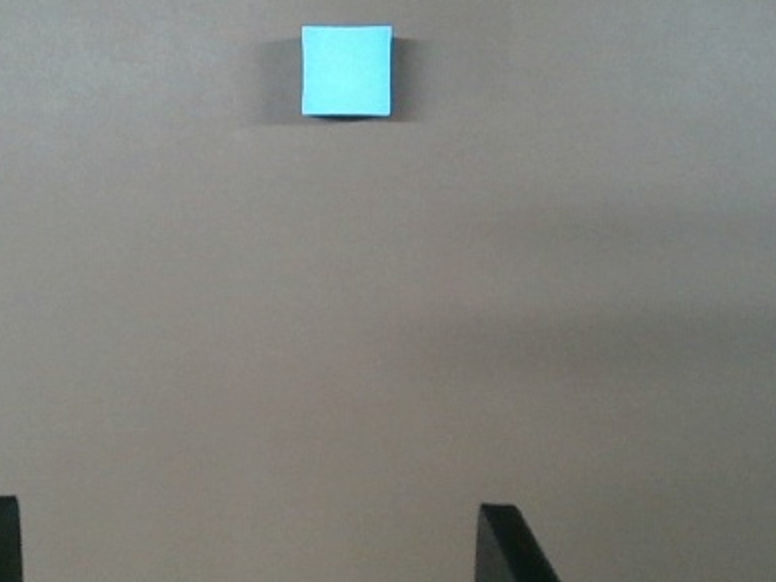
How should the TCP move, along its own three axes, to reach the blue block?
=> 4.3 centimeters right, 16.4 centimeters up and 37.8 centimeters forward in the gripper frame.
